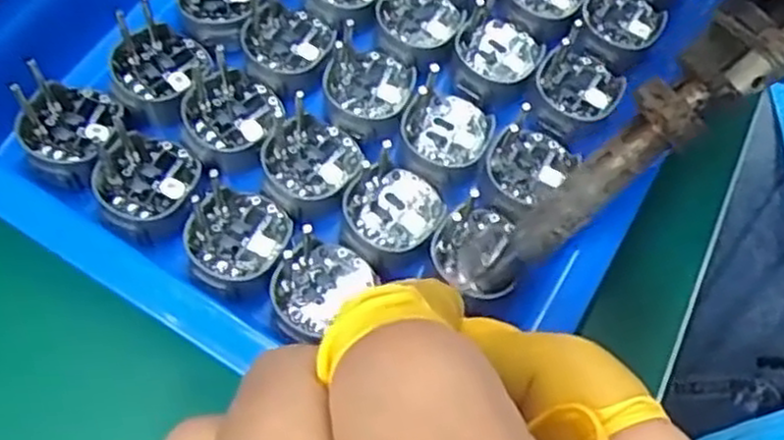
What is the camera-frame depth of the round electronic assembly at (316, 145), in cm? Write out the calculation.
Edges: (274, 126), (343, 188)
Real size parallel to the image plane ~ 2.6 cm
Size in pixels = sqrt((343 - 274)**2 + (188 - 126)**2) = 93 px
Focal length ~ 780 px
Depth = focal length * real size / size in pixels = 780 * 2.6 / 93 = 21.8 cm
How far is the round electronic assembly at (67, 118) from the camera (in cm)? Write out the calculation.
Edges: (10, 87), (112, 135)
Real size parallel to the image plane ~ 3.1 cm
Size in pixels = sqrt((112 - 10)**2 + (135 - 87)**2) = 113 px
Depth = focal length * real size / size in pixels = 780 * 3.1 / 113 = 21.4 cm
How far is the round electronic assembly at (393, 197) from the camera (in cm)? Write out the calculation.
Edges: (358, 175), (424, 242)
Real size parallel to the image plane ~ 2.6 cm
Size in pixels = sqrt((424 - 358)**2 + (242 - 175)**2) = 94 px
Depth = focal length * real size / size in pixels = 780 * 2.6 / 94 = 21.6 cm
